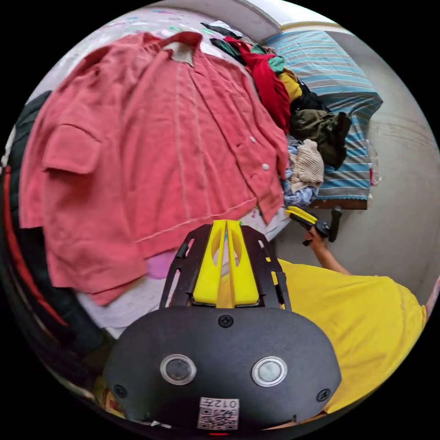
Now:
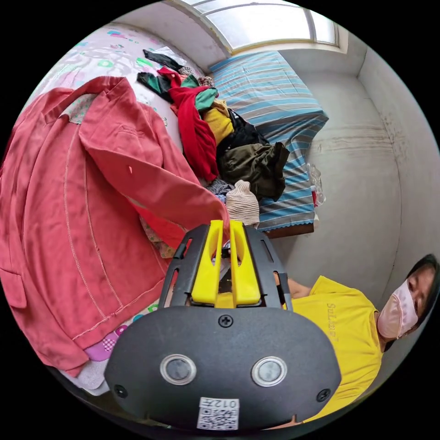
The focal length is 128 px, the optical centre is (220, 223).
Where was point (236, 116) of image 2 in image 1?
[302, 83]
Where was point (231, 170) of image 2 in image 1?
[301, 128]
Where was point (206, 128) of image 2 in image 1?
[283, 87]
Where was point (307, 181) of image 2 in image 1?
[365, 156]
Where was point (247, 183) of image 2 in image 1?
[314, 142]
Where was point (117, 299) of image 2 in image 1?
[206, 204]
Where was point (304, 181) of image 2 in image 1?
[363, 156]
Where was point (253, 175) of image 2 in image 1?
[319, 138]
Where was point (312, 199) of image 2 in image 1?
[369, 175]
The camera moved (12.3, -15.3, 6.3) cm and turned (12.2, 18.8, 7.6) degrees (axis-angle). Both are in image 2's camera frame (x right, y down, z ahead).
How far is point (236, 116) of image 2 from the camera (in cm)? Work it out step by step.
Match in image 1: (302, 83)
Lens distortion: too large to triangulate
Depth by eye: about 66.7 cm
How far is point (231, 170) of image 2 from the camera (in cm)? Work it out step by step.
Match in image 1: (301, 128)
Lens distortion: too large to triangulate
Depth by eye: about 71.3 cm
